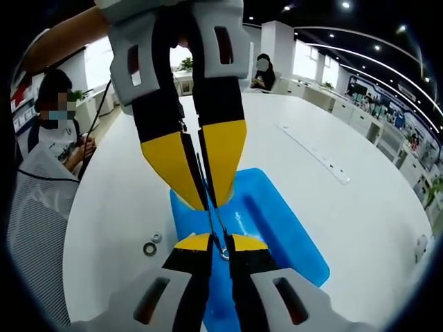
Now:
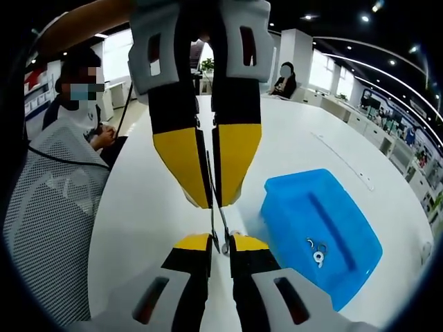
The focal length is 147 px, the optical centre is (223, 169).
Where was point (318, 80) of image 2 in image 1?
[302, 70]
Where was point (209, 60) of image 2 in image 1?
[188, 59]
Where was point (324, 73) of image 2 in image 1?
[308, 63]
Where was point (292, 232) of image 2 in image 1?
hidden
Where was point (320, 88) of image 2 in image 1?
[303, 78]
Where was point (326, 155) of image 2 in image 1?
[286, 149]
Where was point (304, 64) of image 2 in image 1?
[286, 55]
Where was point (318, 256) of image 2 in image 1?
hidden
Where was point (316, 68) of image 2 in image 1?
[300, 58]
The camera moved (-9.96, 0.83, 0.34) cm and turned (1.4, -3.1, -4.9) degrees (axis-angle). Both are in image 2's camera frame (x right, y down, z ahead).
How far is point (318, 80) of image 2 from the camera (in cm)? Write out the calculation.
Same point in image 1: (302, 70)
Lens distortion: too large to triangulate
Depth ≈ 351.0 cm
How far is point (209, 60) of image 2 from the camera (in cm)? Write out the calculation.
Same point in image 1: (188, 59)
Lens distortion: too large to triangulate
Depth ≈ 249.6 cm
